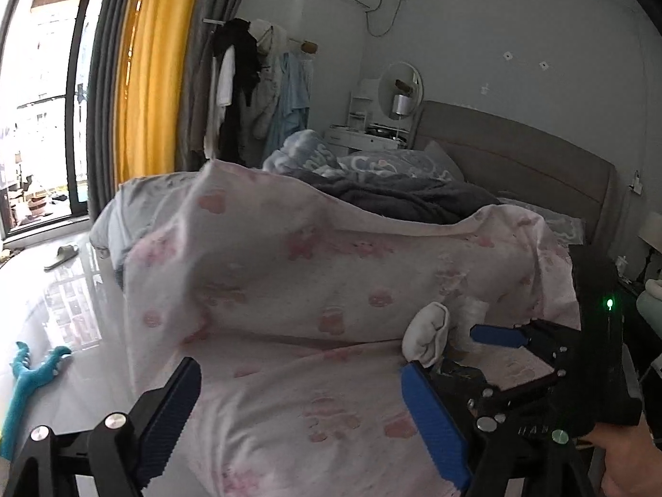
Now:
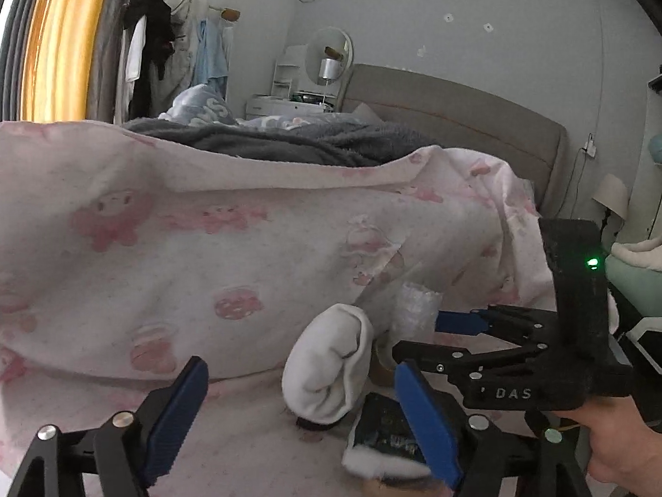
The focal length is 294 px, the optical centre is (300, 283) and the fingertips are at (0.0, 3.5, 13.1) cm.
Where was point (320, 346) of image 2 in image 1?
[425, 321]
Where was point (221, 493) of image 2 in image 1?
[369, 399]
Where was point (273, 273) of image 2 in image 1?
[398, 284]
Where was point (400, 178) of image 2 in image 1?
[468, 230]
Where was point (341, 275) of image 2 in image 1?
[433, 288]
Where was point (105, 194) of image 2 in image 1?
[305, 226]
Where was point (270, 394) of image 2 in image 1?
[393, 353]
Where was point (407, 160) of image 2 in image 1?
[473, 217]
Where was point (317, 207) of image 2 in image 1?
[420, 247]
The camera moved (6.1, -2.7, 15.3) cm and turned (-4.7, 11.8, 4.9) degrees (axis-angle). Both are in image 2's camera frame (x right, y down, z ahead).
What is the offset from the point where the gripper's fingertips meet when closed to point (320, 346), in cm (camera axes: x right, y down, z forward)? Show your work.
In image 1: (425, 321)
Lens distortion: small
Without the rotation = (425, 321) rotated by (4.7, -11.8, -4.9) degrees = (359, 287)
Disparity in y = 287 - 346 = -59 px
Pixels from centre = 287 - 283 = 4 px
Depth = (focal length * move down - pixels from centre * move ahead) / disparity = (294 * (-2.7) - 4 * 15.3) / (-59) = (-793.8 - 61.2) / (-59) = -855 / (-59) = 14.5 cm
Right of the camera = (x - centre x) * depth / focal length = (320 - 300) * 14.5 / 294 = 1.0 cm
Down from the camera = (y - centre y) * depth / focal length = (346 - 283) * 14.5 / 294 = 3.1 cm
Offset = (right, down, depth) - fingertips = (1.0, 3.1, 14.5) - (0.0, 3.5, 13.1) = (1.0, -0.4, 1.4) cm
Is that point where the fingertips would close? maybe
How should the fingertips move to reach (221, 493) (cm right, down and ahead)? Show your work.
In image 1: (369, 399)
Lens distortion: too large to triangulate
Depth ~ 12.4 cm
Right of the camera ~ -4.2 cm
Down from the camera ~ 11.3 cm
Offset = (right, down, depth) - fingertips = (-4.2, 11.3, 12.4) - (0.0, 3.5, 13.1) = (-4.2, 7.8, -0.7) cm
Is that point where the fingertips would close? no
